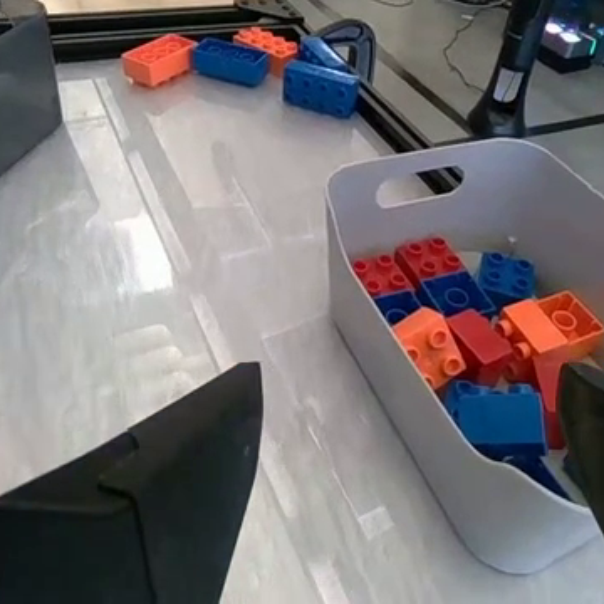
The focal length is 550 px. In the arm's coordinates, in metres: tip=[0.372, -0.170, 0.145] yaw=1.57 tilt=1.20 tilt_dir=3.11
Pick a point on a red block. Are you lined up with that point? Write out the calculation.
Red block: pixel (482, 344)
Going straight down, the gripper lands: below the image
Gap right in the image ~ 0.063 m
Gap up in the image ~ 0.114 m
Image right, in the arm's axes = (cos(yaw), sin(yaw)) = (cos(1.57), sin(1.57)) = (0.001, 1.000)
Image up, in the arm's axes = (-sin(yaw), cos(yaw)) = (-1.000, 0.001)
Move = gap right * image right + gap up * image up = 0.063 * (0.001, 1.000) + 0.114 * (-1.000, 0.001) = (-0.114, 0.063) m
New position = tip + move = (0.372, -0.170) + (-0.114, 0.063) = (0.258, -0.107) m
Length of the move = sqrt((-0.114)**2 + 0.063**2) = 0.130 m
Lined up (within 0.02 m)? 0.130 >= 0.02, so no
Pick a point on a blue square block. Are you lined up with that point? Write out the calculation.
Blue square block: pixel (505, 274)
Going straight down, the gripper lands: below the image
Gap right in the image ~ 0.089 m
Gap up in the image ~ 0.178 m
Image right, in the arm's axes = (cos(yaw), sin(yaw)) = (cos(1.57), sin(1.57)) = (0.001, 1.000)
Image up, in the arm's axes = (-sin(yaw), cos(yaw)) = (-1.000, 0.001)
Move = gap right * image right + gap up * image up = 0.089 * (0.001, 1.000) + 0.178 * (-1.000, 0.001) = (-0.178, 0.089) m
New position = tip + move = (0.372, -0.170) + (-0.178, 0.089) = (0.194, -0.081) m
Length of the move = sqrt((-0.178)**2 + 0.089**2) = 0.199 m
Lined up (within 0.02 m)? 0.199 >= 0.02, so no
